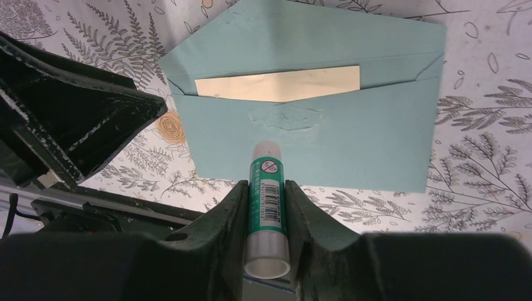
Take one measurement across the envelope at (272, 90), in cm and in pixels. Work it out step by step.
True size ~ 22.0 cm
Opposite edges: (169, 83), (436, 103)
Size in the image = sqrt((436 - 169)**2 + (103 - 83)**2) = 268 px
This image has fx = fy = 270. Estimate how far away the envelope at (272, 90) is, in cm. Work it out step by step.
Depth = focal length * true size / size in the image = 270 * 22.0 / 268 = 22.2 cm
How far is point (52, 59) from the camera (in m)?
0.183
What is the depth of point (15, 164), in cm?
14.4
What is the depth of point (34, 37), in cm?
28.5
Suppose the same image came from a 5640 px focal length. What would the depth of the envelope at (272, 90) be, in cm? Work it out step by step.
Depth = focal length * true size / size in the image = 5640 * 22.0 / 268 = 463.0 cm
